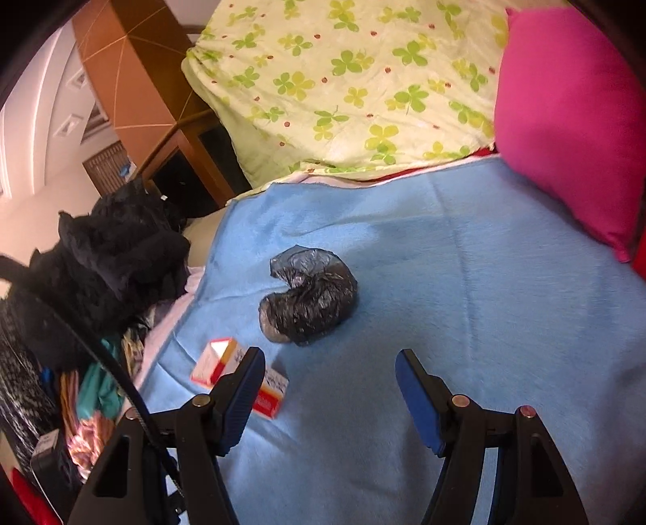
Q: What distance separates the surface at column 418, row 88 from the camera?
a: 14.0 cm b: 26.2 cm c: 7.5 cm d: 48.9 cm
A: d
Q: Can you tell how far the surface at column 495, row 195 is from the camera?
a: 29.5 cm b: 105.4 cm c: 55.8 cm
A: a
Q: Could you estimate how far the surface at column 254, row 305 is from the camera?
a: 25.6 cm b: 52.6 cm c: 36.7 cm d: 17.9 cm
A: c
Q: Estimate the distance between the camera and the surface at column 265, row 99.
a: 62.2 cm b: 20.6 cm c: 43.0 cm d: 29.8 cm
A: a
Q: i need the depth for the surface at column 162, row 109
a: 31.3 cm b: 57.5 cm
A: b
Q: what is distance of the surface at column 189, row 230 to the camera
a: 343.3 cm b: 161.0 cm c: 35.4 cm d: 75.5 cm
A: d
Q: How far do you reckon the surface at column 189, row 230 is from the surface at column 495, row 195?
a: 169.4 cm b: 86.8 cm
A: b
